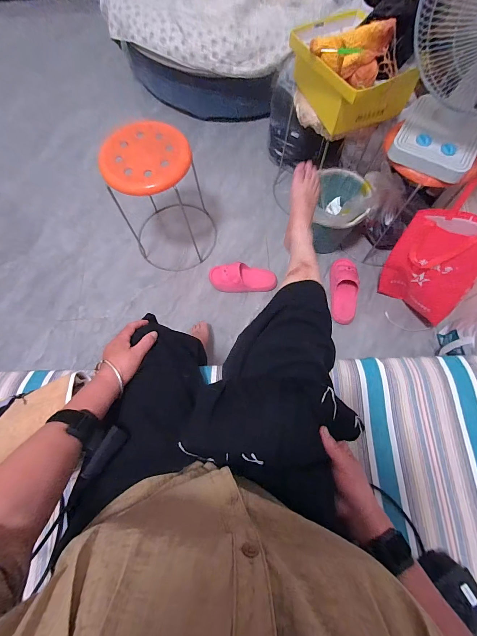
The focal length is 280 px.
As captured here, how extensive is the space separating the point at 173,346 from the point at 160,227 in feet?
3.192

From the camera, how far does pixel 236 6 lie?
1.254 m

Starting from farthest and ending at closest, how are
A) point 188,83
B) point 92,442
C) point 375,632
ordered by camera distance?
point 188,83, point 92,442, point 375,632

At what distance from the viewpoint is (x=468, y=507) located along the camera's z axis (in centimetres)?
46.7

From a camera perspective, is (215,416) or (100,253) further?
(100,253)

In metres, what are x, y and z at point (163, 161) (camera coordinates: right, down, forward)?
(-0.230, -0.479, 0.862)

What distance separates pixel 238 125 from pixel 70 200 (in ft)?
3.247

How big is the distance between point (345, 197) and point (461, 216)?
1.333ft

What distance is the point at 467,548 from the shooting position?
1.501 ft

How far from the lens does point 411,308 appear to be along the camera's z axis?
109.0 cm

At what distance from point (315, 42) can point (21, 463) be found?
1.113 metres

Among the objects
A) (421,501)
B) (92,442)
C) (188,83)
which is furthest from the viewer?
(188,83)

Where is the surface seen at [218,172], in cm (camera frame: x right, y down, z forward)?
(-10.0, -72.5, 139.8)

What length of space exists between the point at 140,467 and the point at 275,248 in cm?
102.5

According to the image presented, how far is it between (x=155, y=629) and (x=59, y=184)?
1.738m

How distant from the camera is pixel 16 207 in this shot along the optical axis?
1.352 meters

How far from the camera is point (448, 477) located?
479mm

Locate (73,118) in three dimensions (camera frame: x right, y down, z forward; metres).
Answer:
(-0.969, -1.173, 1.648)

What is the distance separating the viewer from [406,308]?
1.098 metres

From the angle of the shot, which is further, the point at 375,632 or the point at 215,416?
the point at 215,416

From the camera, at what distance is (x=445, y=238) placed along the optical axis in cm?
85.1

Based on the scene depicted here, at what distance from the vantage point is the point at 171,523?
29.7 centimetres
